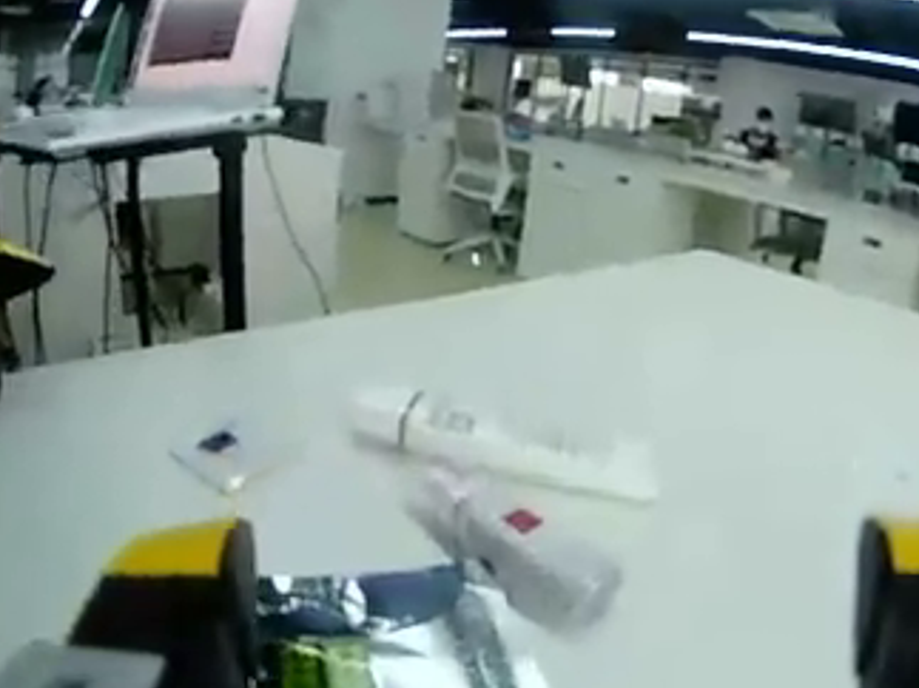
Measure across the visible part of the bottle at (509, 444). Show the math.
True span ≈ 18.7 cm
Opposite edges: (355, 407), (656, 481)
Apparent span = √((656 - 355)² + (481 - 407)²) = 310 px
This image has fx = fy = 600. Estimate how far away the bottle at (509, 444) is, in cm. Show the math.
Distance from the camera = focal length × true span / apparent span = 600 × 18.7 / 310 = 36.2 cm
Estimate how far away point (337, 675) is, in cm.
17.6
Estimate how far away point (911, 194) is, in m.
4.194
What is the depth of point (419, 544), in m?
0.266
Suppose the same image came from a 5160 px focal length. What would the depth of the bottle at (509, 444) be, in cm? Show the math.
Distance from the camera = focal length × true span / apparent span = 5160 × 18.7 / 310 = 311.3 cm
